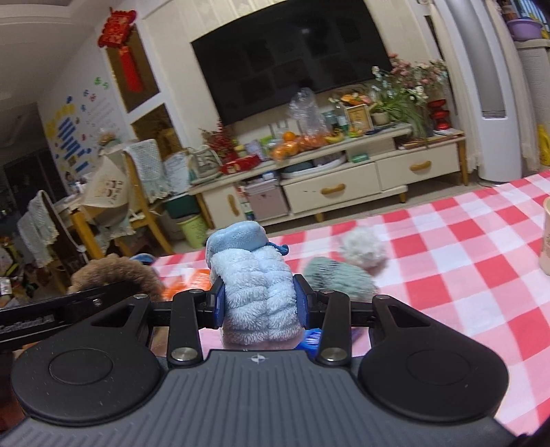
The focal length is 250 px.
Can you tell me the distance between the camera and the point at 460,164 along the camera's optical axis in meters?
1.063

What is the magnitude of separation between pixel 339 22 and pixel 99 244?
6.822ft

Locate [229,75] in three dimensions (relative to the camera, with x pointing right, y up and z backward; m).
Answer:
(-0.197, 0.881, -1.408)

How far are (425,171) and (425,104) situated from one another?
370 millimetres

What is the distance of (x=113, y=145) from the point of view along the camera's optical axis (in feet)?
5.569

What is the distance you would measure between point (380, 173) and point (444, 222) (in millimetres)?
952

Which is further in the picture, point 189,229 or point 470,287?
point 189,229

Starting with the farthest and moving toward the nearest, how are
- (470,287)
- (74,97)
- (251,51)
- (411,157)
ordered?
(74,97) > (251,51) > (411,157) > (470,287)

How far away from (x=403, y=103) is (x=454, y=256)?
1.219 metres

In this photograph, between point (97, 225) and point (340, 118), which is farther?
point (97, 225)

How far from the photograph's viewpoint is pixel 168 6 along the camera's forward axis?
4.241 ft

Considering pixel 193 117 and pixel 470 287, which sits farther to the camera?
pixel 193 117

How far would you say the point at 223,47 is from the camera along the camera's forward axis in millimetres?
1332

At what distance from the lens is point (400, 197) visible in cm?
123.4

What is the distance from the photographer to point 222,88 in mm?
1456

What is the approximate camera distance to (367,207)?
4.437 feet

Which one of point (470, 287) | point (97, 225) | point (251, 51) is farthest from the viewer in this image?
point (97, 225)

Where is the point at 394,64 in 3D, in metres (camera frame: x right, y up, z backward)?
(0.776, 0.884, -1.132)

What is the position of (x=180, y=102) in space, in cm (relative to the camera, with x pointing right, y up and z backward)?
(-56.6, 80.0, -160.9)

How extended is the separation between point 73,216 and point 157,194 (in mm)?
609

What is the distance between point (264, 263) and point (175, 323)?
0.069m

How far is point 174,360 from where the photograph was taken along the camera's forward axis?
2.10 inches

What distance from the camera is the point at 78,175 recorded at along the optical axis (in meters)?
2.195
